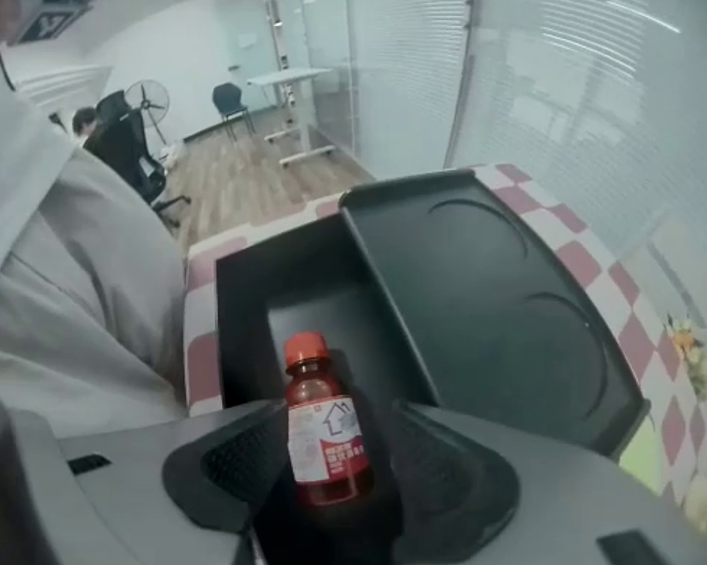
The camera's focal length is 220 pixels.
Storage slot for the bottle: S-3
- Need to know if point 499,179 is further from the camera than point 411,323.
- Yes.
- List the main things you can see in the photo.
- A small bottle, a black box with a lid, a checkered tablecloth, a fan, chairs, a white table and a person are in view.
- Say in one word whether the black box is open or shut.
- Open
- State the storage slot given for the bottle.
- The storage slot for the bottle is S-3.
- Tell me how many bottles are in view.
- There is one bottle.
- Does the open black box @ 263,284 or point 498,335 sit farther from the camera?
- The open black box @ 263,284.
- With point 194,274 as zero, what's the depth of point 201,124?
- Approx. 244.7 centimeters.
